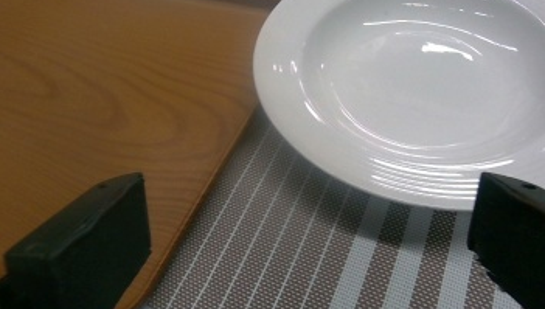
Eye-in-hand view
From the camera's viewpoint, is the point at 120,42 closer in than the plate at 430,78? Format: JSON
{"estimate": false}
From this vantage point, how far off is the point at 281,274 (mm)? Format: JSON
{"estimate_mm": 174}
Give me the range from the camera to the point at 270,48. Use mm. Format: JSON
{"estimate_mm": 219}
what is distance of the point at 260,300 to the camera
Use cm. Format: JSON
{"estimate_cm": 16.9}
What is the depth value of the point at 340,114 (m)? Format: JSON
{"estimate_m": 0.214}
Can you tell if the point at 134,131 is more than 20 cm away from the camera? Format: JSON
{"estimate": true}
